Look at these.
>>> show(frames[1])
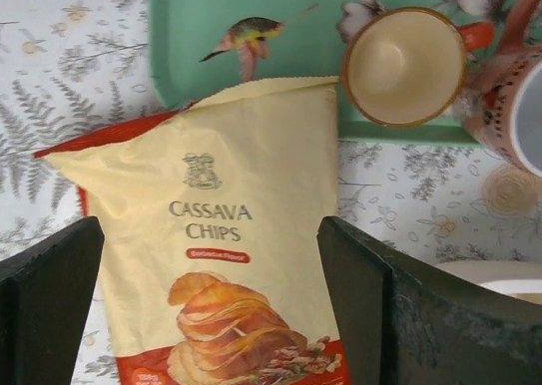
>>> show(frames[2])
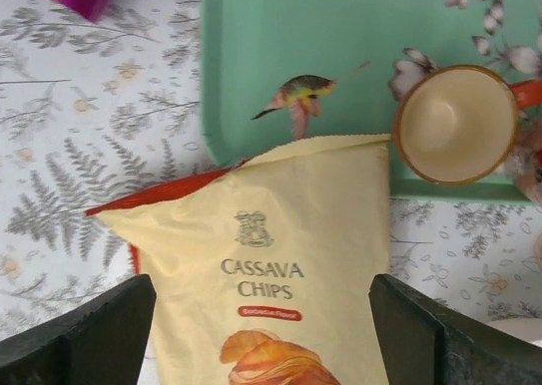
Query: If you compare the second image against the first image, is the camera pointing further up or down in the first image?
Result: down
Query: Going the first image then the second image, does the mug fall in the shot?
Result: yes
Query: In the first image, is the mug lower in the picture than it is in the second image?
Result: no
